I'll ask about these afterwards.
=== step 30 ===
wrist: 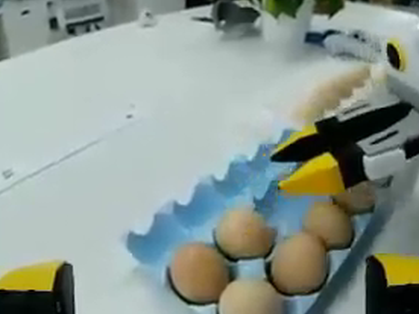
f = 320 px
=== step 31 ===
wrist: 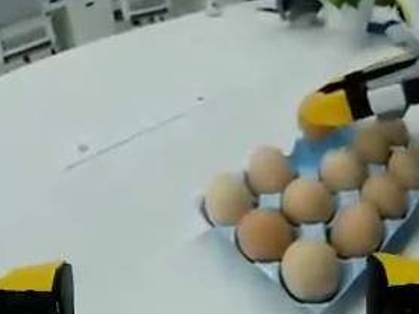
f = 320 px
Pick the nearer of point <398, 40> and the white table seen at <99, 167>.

The white table seen at <99, 167>

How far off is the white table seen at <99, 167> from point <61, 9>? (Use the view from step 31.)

About 2.276 m

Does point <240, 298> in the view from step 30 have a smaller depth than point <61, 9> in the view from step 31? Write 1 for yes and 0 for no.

1

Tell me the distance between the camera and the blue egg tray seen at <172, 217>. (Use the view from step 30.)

About 0.258 m

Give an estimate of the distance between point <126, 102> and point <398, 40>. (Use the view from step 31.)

About 0.623 m

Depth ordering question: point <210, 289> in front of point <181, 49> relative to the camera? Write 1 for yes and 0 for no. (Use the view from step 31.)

1

